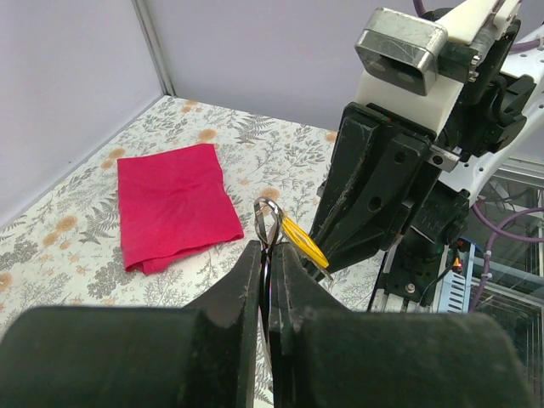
Question: Looking at this photo, is the point at (424, 73) farther from the camera than the point at (194, 182)? True or false?
Answer: False

Question: Looking at this photo, is the point at (454, 184) farther from the camera than the point at (187, 52)? True or false?
Answer: False

Question: Looking at this photo, is the point at (31, 43) farther from the camera than the point at (151, 35)? True or false?
Answer: False

